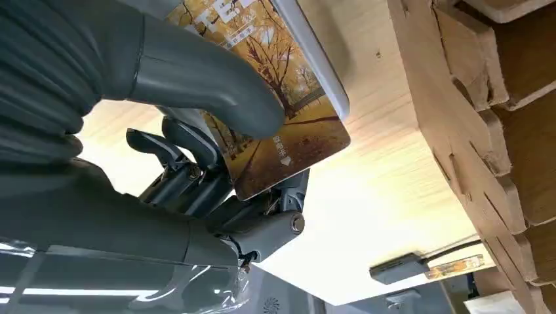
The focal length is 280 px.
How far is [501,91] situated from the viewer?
8.6 centimetres

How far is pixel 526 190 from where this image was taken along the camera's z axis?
0.377 ft

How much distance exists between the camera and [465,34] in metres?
0.085

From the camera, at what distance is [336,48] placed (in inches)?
6.89

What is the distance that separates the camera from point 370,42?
6.79 inches

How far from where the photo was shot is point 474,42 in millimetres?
82

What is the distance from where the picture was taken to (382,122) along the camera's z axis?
227mm

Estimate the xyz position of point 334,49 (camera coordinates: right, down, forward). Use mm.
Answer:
(35, -68, 175)

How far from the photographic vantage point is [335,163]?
0.265 meters

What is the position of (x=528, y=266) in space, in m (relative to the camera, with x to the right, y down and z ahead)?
(0.109, 0.047, 0.122)

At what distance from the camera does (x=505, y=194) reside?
106mm

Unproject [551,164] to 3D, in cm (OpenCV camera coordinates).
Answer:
(11.1, 0.2, 11.4)
